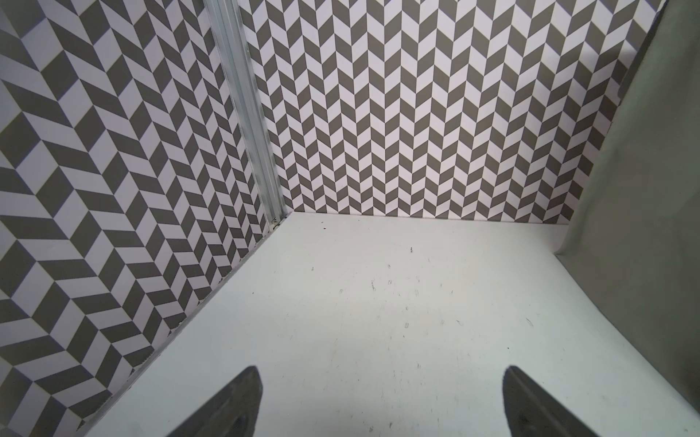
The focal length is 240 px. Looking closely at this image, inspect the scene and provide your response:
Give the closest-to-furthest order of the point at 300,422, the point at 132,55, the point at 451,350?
the point at 300,422 < the point at 451,350 < the point at 132,55

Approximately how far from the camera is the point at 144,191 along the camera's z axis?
0.291 meters

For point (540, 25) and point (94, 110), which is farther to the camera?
point (540, 25)

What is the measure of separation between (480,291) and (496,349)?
74 millimetres

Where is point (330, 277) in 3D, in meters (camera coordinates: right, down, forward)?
(-0.036, 0.068, 0.330)

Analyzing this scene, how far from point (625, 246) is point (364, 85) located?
1.298 feet

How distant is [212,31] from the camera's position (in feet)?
1.221

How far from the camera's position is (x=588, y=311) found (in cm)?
27.1

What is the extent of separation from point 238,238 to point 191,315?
138 mm

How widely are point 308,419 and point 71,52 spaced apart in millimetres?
371

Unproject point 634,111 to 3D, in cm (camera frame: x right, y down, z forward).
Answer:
(28.3, -10.9, 25.0)

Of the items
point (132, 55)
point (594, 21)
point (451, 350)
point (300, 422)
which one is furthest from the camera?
point (594, 21)

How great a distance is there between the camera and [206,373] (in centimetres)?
22.9

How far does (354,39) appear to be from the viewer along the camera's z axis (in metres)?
0.387

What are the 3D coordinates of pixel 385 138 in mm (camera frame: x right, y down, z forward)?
(51, -148, 451)

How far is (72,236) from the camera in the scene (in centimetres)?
23.3

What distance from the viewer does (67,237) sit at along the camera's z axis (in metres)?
0.229

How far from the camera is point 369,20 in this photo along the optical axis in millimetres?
372

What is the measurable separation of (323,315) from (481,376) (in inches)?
6.41

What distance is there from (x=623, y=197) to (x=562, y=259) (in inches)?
4.76

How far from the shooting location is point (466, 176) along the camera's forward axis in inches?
17.91

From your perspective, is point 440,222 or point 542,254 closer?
point 542,254

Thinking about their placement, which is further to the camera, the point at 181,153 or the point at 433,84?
the point at 433,84
